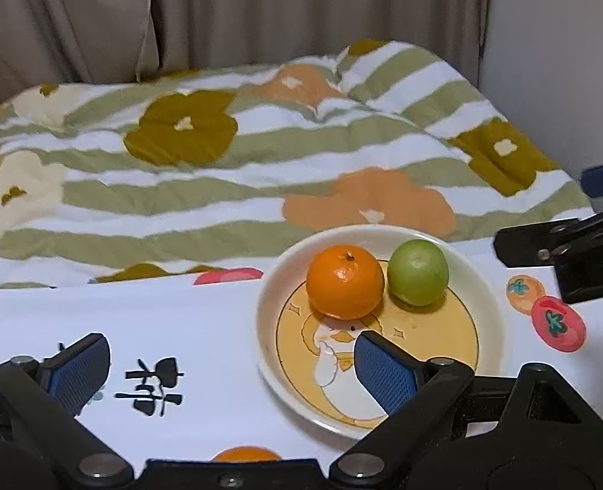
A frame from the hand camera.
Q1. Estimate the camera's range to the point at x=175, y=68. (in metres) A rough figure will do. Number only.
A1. 1.17

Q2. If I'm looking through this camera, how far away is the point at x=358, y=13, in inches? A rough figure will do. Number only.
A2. 48

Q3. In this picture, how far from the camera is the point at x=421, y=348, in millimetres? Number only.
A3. 329

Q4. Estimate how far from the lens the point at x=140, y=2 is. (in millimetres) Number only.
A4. 934

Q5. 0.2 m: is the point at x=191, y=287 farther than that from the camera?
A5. Yep.

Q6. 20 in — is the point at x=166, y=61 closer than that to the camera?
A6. Nope.

